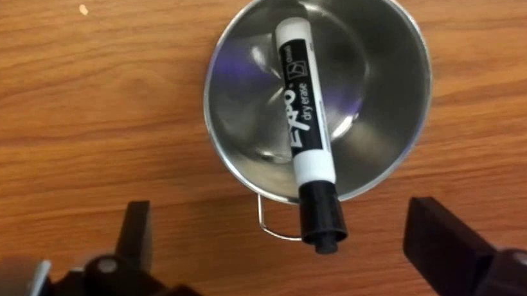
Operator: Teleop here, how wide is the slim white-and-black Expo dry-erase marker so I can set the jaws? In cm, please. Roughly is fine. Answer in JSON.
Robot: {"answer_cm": 2}
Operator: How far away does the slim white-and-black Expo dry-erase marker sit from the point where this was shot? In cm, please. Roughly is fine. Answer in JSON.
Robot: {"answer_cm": 23}
